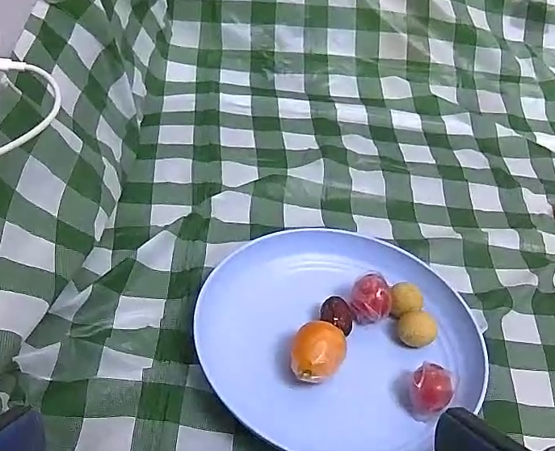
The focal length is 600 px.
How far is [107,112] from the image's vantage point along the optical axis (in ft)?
1.58

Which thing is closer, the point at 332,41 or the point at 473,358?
the point at 473,358

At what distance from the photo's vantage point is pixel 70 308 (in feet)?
1.23

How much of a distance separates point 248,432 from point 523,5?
2.068 ft

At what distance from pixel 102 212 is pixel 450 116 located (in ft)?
1.38

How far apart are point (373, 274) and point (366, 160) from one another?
0.18 metres

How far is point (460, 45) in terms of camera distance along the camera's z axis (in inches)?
26.64

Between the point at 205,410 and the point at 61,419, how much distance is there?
3.44 inches

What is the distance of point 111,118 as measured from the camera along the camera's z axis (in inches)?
19.36

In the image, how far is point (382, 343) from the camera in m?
0.41

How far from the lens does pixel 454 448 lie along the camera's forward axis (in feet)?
0.42

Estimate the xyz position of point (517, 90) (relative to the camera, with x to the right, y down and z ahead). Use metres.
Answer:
(0.295, -0.168, 0.685)

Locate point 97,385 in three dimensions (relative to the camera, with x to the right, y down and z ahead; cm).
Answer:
(-11.0, 9.8, 34.8)

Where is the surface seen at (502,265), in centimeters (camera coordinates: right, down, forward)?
(19.5, 3.2, 49.5)

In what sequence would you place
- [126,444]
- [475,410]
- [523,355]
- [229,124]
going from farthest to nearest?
1. [229,124]
2. [523,355]
3. [475,410]
4. [126,444]

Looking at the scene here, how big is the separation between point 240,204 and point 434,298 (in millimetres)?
175

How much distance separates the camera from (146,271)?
424 millimetres

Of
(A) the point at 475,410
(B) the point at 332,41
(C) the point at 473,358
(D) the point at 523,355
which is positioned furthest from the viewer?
(B) the point at 332,41

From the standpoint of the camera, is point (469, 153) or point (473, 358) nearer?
point (473, 358)

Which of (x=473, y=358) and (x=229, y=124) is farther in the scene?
(x=229, y=124)

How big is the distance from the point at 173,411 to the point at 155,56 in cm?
41.7

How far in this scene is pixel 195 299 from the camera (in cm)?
41.5

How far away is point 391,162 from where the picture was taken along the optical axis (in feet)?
1.89
